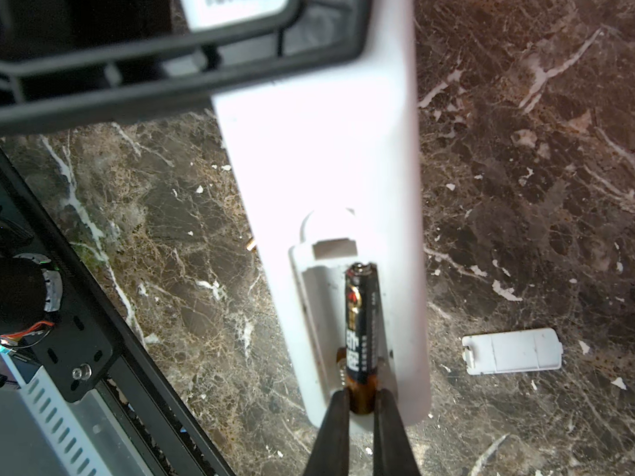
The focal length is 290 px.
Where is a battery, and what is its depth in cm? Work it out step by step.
Pixel: (360, 275)
Endpoints: (362, 264), (362, 414)
Apparent size = 414 − 264 = 150 px
Real size ≈ 4.3 cm
Distance from the camera = focal length × real size ÷ apparent size = 290 × 4.3 ÷ 150 = 8.3 cm
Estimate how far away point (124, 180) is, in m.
0.275
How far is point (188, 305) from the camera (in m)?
0.255
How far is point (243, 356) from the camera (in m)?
0.242
